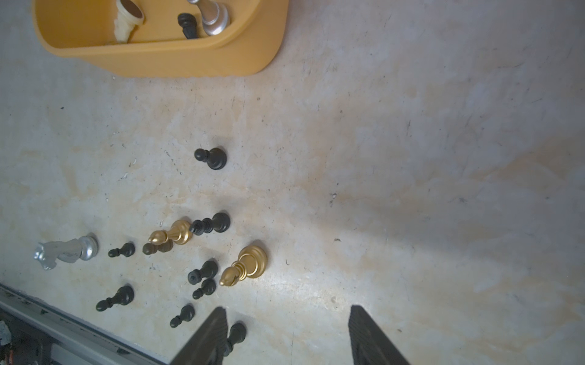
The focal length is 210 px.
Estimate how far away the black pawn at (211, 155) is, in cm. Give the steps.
Physical size ≈ 3.0 cm
Opposite edges: (199, 148), (225, 164)
Size in the image = √((225 − 199)² + (164 − 148)²) = 31 px
Depth = focal length × physical size ÷ size in the image = 210 × 3.0 ÷ 31 = 20.3 cm
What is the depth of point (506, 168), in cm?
15.1
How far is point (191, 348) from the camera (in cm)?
6.8
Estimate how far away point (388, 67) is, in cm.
17.0
